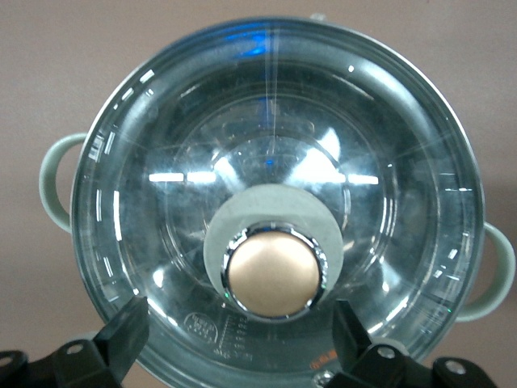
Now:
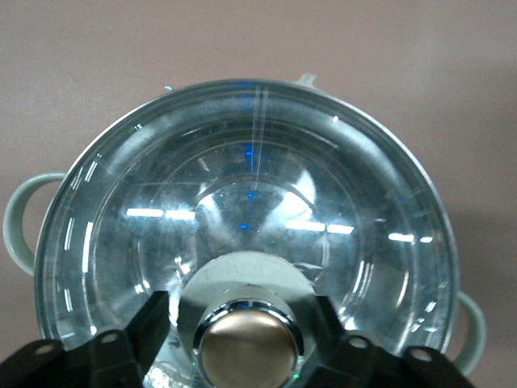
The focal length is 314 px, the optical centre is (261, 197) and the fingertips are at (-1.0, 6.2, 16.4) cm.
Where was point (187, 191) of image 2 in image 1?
[205, 151]
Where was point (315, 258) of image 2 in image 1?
[337, 207]
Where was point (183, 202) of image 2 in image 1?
[202, 164]
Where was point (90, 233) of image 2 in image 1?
[118, 202]
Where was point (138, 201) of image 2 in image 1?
[158, 167]
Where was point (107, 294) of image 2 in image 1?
[142, 258]
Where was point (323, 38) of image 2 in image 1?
out of view
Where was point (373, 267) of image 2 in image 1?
[397, 213]
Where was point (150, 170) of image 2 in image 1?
[166, 133]
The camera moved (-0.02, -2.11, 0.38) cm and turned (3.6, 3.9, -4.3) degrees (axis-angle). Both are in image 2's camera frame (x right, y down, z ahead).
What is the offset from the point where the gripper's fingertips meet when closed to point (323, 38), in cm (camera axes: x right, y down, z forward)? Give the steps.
Match in image 1: out of view, so can't triangulate
Estimated depth ~ 29.7 cm
Right of the camera ~ 6.0 cm
Down from the camera ~ -15.2 cm
From the fingertips = (right, down, depth) - fingertips = (6.0, -15.2, 29.7) - (-1.0, 6.2, 16.4) = (7.0, -21.4, 13.3) cm
Between the fingers? no
